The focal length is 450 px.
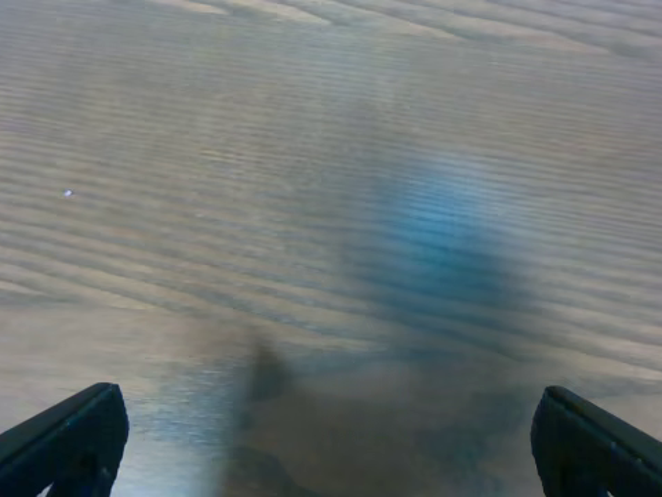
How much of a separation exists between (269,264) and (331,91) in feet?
0.335

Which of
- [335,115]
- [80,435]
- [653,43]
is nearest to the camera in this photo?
[80,435]

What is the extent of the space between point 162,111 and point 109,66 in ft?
0.151

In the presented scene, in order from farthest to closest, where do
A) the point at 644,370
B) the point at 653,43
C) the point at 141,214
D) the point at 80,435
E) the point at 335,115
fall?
the point at 653,43
the point at 335,115
the point at 141,214
the point at 644,370
the point at 80,435

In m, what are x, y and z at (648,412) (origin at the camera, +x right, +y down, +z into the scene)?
(0.119, 0.061, 0.167)

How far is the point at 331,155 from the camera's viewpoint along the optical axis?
0.708ft

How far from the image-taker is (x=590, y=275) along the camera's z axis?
19.1 centimetres

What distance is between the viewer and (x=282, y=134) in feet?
0.725

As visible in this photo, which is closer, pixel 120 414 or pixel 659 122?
pixel 120 414

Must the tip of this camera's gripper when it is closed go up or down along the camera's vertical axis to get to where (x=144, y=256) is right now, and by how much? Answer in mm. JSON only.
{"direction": "up", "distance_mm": 31}

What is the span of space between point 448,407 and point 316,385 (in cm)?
5.0

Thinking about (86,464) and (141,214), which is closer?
(86,464)

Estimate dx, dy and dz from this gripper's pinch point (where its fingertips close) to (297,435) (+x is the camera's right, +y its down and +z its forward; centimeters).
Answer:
(-1.0, 3.4, 6.6)

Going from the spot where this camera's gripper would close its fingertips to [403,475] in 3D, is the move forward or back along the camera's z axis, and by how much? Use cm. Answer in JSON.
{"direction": "forward", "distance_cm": 6.1}

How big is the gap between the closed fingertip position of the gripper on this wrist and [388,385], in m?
0.080

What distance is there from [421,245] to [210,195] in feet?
0.321

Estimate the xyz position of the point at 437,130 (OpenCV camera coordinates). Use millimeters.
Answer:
(53, -59, 224)

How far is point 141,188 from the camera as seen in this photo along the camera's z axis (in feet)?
0.676

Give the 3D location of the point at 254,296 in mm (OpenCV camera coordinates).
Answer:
(-32, 20, 184)

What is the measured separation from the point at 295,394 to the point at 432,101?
16.0 centimetres

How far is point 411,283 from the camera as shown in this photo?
188 mm

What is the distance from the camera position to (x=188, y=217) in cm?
20.0

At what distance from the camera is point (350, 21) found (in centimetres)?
25.8

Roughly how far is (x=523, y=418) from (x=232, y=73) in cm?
21.2

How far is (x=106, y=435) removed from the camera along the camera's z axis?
0.089 metres

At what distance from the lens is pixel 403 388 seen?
169 mm

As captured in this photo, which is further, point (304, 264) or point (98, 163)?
point (98, 163)
